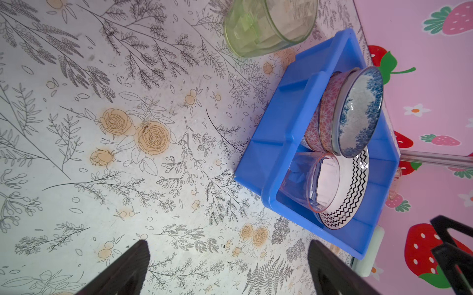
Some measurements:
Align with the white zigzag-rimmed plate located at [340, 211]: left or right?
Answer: Right
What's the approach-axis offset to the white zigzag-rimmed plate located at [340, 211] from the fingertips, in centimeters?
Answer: Approx. 23.5 cm
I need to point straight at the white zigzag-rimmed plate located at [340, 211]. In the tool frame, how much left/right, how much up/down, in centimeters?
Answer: Right by 27.3 cm / down by 20.5 cm
